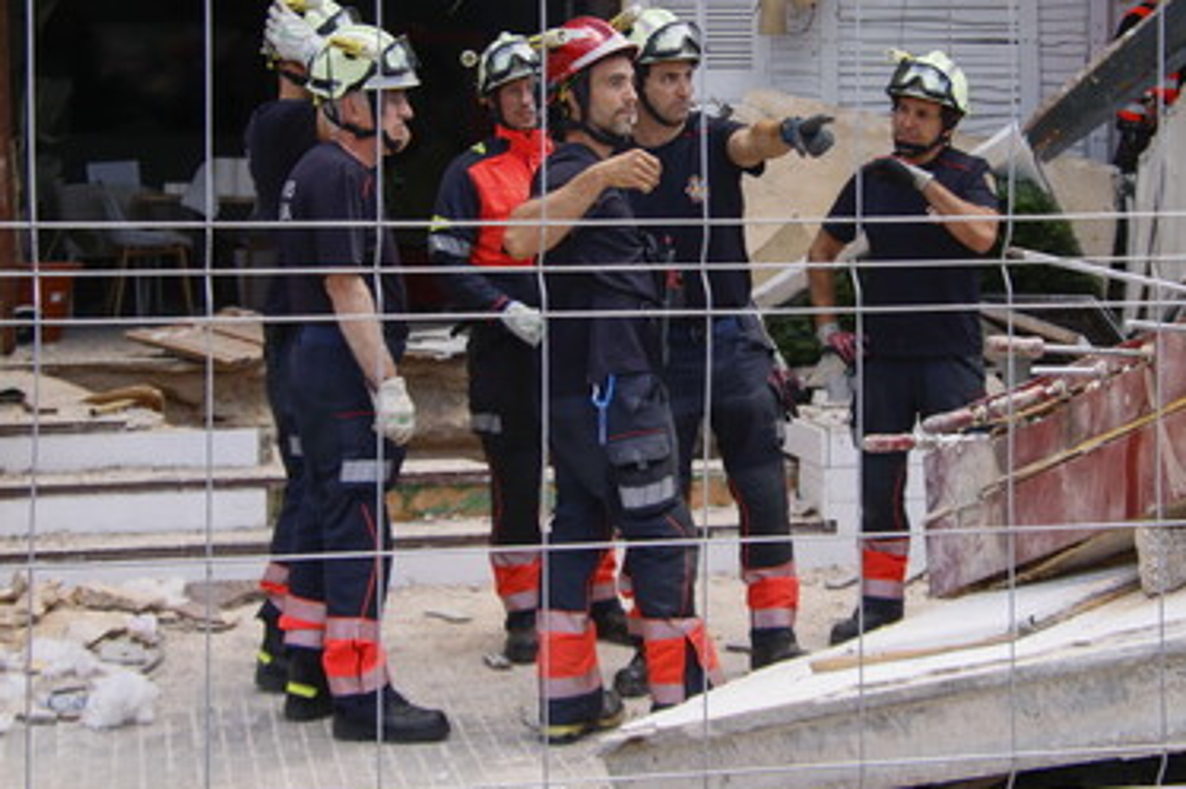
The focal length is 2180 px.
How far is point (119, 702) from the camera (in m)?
6.215
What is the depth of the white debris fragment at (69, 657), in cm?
669.5
